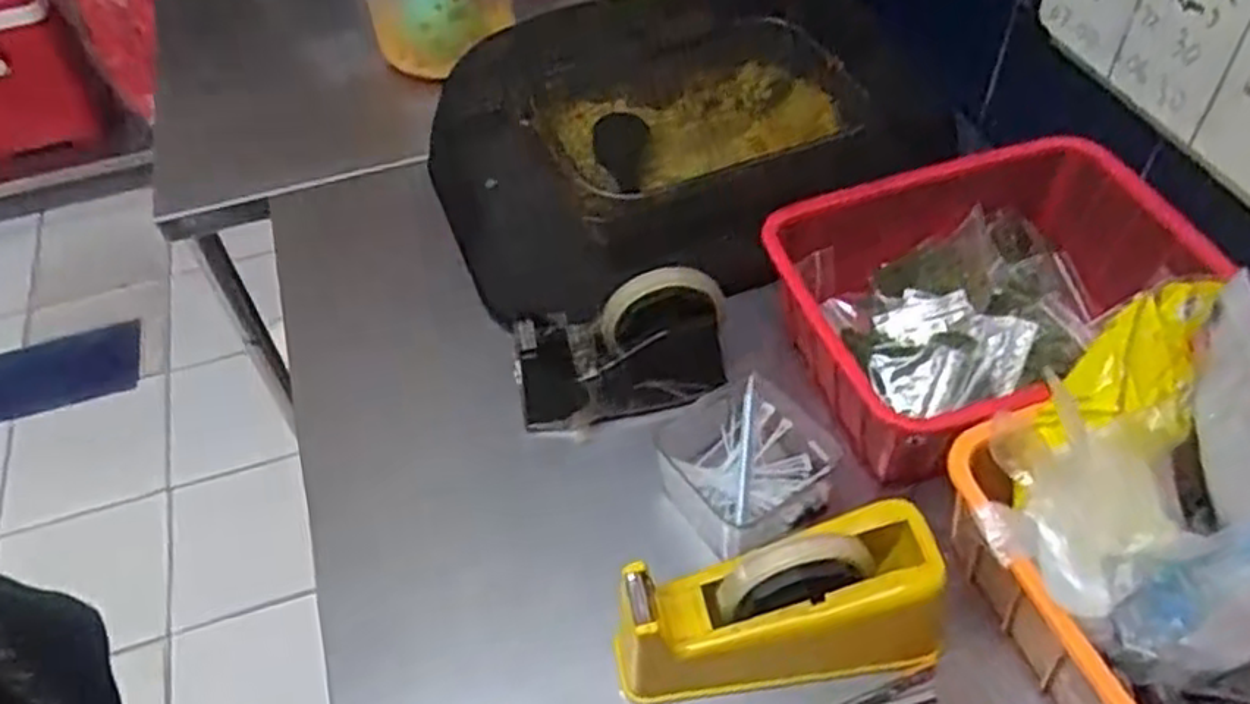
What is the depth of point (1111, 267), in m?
0.65
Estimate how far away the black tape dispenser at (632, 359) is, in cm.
68.9
